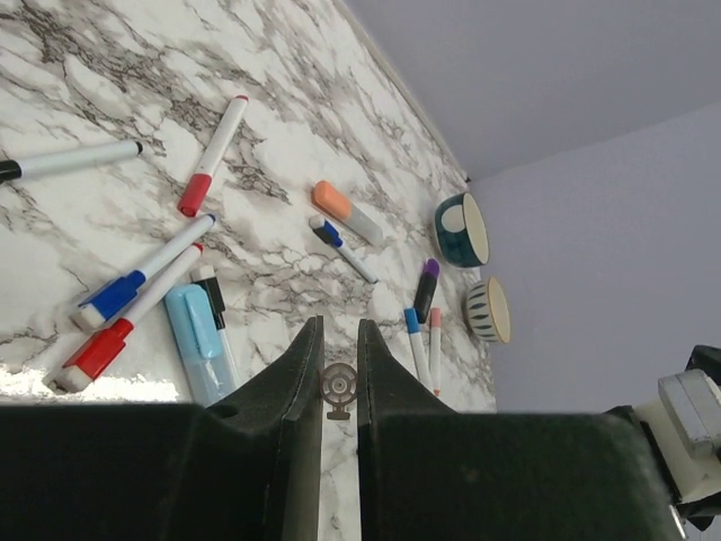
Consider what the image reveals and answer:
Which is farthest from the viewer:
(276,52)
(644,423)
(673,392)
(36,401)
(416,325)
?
(416,325)

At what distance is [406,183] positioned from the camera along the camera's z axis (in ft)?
2.076

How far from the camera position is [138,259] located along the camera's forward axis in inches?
9.81

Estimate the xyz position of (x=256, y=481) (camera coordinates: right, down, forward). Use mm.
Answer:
(-13, 25, 52)

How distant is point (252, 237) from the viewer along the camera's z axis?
335mm

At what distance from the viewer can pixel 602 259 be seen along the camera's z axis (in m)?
0.804

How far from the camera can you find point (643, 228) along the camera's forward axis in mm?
783

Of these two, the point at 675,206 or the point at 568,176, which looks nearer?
the point at 675,206

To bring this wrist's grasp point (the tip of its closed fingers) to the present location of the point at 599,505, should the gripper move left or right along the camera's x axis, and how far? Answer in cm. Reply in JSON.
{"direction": "right", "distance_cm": 2.2}

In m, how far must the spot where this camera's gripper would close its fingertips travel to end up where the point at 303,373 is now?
0.052

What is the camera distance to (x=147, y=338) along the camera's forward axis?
24.3cm

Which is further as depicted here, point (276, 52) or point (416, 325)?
point (416, 325)

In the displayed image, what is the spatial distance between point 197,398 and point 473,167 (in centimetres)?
84.0

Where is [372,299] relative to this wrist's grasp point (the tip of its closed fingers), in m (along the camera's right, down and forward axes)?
(0.016, 0.006, 0.324)

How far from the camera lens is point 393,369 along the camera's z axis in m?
0.100

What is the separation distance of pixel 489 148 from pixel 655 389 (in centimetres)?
53.0

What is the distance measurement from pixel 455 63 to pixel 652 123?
0.421m

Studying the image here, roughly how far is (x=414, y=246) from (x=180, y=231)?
0.381 m

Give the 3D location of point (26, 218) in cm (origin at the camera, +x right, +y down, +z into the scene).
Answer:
(-15.8, -2.7, 20.5)

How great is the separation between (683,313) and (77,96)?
841mm

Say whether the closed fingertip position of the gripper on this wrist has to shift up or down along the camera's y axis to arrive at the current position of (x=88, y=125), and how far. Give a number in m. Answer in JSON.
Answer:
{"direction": "up", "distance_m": 0.101}

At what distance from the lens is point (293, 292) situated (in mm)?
362

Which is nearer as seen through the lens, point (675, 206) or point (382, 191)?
point (382, 191)

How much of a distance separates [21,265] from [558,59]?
2.505ft

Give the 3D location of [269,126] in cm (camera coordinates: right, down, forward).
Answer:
(-8.2, -13.0, 38.3)

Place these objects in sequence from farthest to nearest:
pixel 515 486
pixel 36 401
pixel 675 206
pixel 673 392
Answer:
pixel 675 206 > pixel 673 392 > pixel 36 401 > pixel 515 486

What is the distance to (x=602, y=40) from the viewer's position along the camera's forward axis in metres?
0.663
